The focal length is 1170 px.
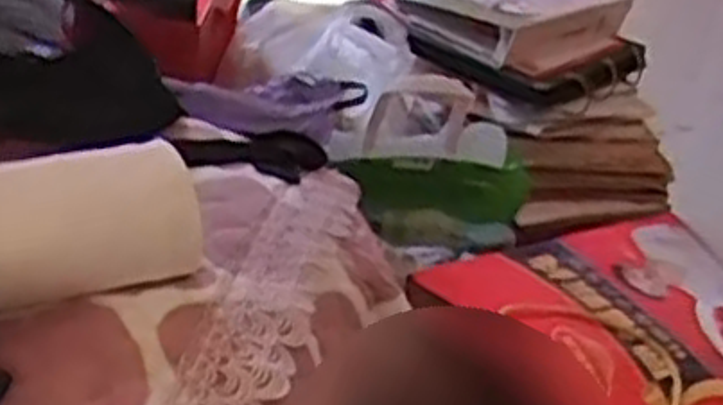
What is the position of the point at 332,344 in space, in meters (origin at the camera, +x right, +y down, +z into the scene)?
(-0.017, 0.082, 0.672)

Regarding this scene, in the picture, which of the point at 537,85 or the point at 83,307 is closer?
the point at 83,307

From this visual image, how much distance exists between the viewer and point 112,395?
0.554 m

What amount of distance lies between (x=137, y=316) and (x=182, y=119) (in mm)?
233

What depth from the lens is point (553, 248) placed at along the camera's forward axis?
101.8cm

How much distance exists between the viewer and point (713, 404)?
3.093 feet

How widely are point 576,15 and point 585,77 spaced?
68 millimetres

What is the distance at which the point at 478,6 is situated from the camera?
1127mm

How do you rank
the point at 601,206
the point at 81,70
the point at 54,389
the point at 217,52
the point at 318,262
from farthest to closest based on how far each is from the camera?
the point at 601,206
the point at 217,52
the point at 81,70
the point at 318,262
the point at 54,389

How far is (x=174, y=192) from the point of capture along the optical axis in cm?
61.5

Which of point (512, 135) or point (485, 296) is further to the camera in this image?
point (512, 135)

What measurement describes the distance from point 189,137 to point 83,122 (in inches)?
3.39

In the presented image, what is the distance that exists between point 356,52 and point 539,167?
0.216 m

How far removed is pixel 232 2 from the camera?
1155 mm

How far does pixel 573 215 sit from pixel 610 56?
0.168 m

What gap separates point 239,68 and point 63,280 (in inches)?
20.55

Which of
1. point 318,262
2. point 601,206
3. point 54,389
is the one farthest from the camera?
point 601,206

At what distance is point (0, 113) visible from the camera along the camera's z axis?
80.9cm

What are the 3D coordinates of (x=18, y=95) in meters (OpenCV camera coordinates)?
(-0.240, -0.075, 0.803)

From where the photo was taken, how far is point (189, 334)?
60.4cm

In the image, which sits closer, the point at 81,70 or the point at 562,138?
the point at 81,70

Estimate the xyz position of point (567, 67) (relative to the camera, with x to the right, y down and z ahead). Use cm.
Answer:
(20.2, -13.3, 116.9)

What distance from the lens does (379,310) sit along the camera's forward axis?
0.738m
